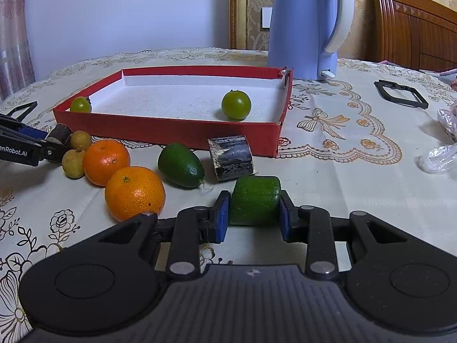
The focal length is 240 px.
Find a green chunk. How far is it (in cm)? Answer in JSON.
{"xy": [256, 195], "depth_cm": 12.9}
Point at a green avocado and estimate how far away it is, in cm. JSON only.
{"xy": [178, 162], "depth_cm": 17.7}
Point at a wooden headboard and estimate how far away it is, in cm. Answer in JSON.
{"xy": [417, 33], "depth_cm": 86.8}
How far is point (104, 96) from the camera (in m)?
0.359
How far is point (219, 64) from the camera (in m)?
0.529
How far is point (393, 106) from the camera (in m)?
0.344
